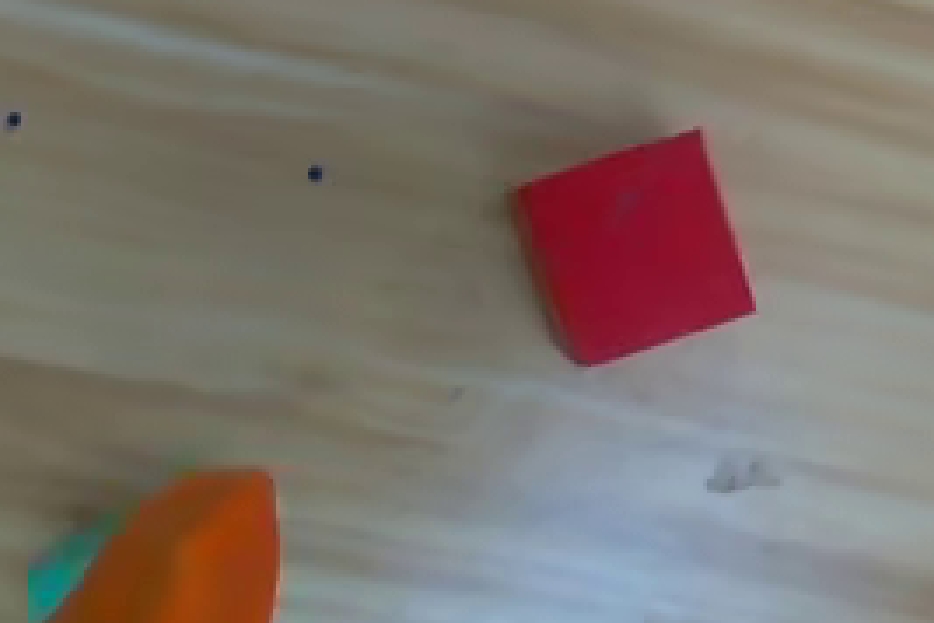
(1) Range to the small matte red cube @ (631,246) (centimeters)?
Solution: approximately 28.1 centimeters
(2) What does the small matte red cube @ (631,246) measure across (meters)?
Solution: approximately 0.040 meters
